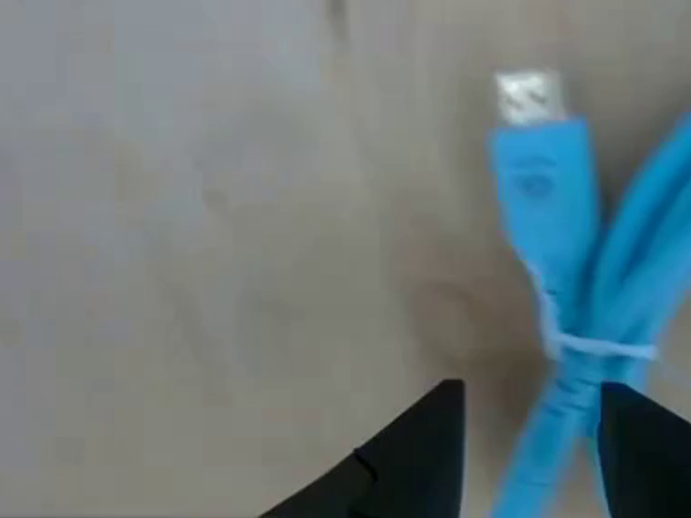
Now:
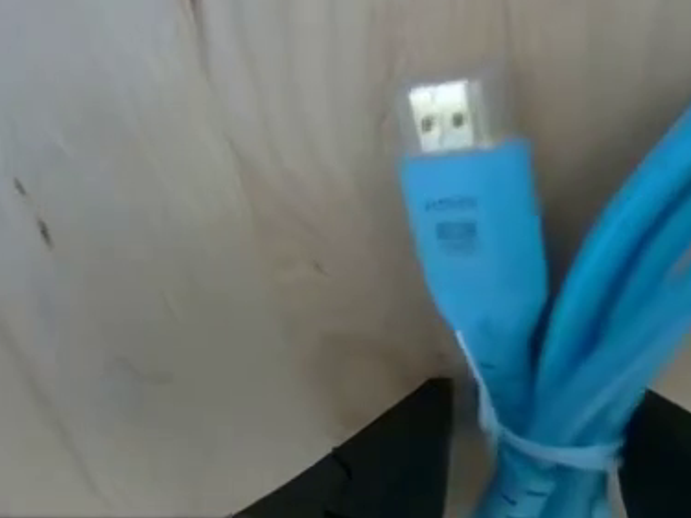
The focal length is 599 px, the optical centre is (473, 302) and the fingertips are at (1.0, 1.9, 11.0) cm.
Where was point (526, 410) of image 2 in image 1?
[580, 326]
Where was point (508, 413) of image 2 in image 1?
[567, 328]
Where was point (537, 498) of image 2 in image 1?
[588, 387]
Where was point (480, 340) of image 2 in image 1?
[545, 270]
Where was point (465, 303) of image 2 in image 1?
[536, 240]
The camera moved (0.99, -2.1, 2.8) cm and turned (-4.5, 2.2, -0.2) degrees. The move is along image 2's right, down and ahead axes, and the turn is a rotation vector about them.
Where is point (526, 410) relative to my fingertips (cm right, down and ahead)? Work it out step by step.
In image 1: (580, 326)
Lens distortion: small
Corrected for the turn = (580, 326) rotated by (4.5, -2.2, 0.2) degrees = (556, 279)
Shift in y = 279 − 410 = -131 px
Pixels from centre = 279 − 302 = -23 px
Depth = (focal length × move down − pixels from centre × move ahead) / shift = (599 × (-2.1) − (-23) × 2.8) / (-131) = (-1257.9 − (-64.4)) / (-131) = -1193.5 / (-131) = 9.1 cm
Right of the camera = (x − centre x) × depth / focal length = (526 − 473) × 9.1 / 599 = 0.8 cm
Down from the camera = (y − centre y) × depth / focal length = (410 − 302) × 9.1 / 599 = 1.6 cm
From the fingertips = (right, down, depth) − fingertips = (0.8, 1.6, 9.1) − (1.0, 1.9, 11.0) = (-0.2, -0.3, -1.9) cm
Between the fingers? yes
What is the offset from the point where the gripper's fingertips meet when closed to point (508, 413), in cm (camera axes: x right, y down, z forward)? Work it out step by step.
In image 1: (567, 328)
Lens distortion: small
Corrected for the turn = (567, 328) rotated by (4.5, -2.2, 0.2) degrees = (544, 281)
Shift in y = 281 − 413 = -132 px
Pixels from centre = 281 − 302 = -21 px
Depth = (focal length × move down − pixels from centre × move ahead) / shift = (599 × (-2.1) − (-21) × 2.8) / (-132) = (-1257.9 − (-58.8)) / (-132) = -1199.1 / (-132) = 9.1 cm
Right of the camera = (x − centre x) × depth / focal length = (508 − 473) × 9.1 / 599 = 0.5 cm
Down from the camera = (y − centre y) × depth / focal length = (413 − 302) × 9.1 / 599 = 1.7 cm
From the fingertips = (right, down, depth) − fingertips = (0.5, 1.7, 9.1) − (1.0, 1.9, 11.0) = (-0.5, -0.2, -1.9) cm
Between the fingers? yes
